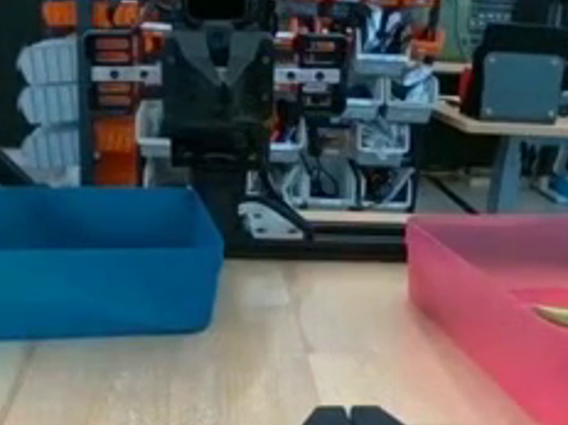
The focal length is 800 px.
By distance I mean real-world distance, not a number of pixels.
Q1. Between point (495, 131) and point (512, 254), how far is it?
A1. 1.67 m

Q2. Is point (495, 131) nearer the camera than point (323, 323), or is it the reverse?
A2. point (323, 323)

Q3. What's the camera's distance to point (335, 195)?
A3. 2.46 m

